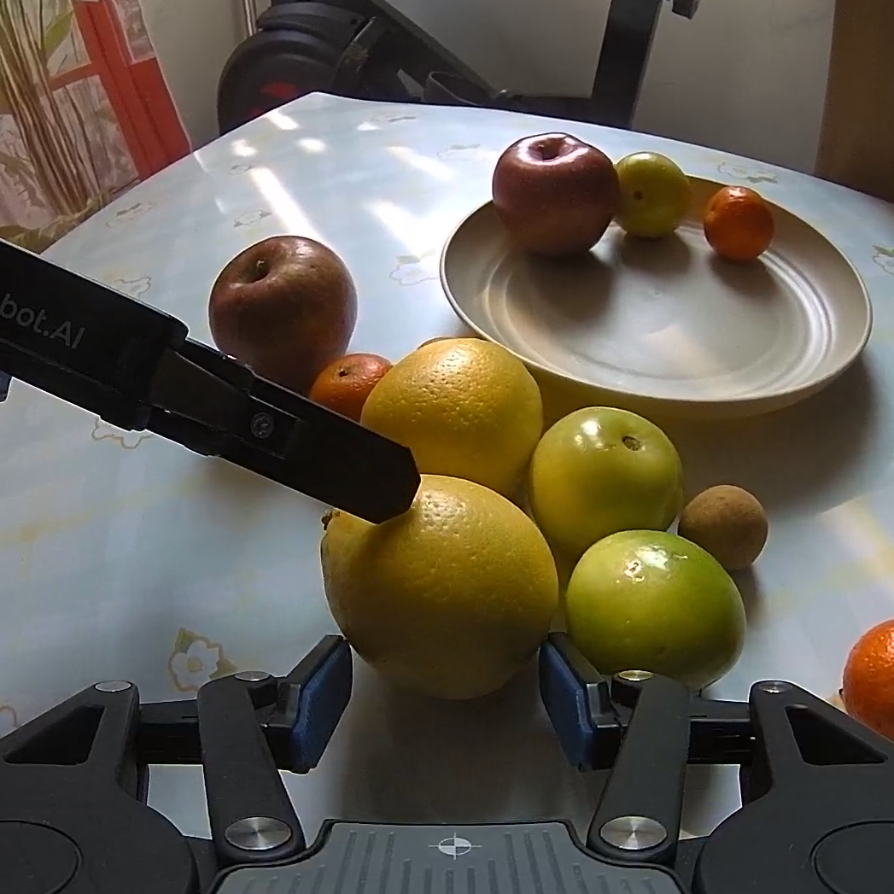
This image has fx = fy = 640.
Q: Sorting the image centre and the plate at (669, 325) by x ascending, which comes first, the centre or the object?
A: the centre
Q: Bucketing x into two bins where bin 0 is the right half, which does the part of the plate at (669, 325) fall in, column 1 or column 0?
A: column 0
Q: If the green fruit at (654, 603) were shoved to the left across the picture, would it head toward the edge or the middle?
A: the middle
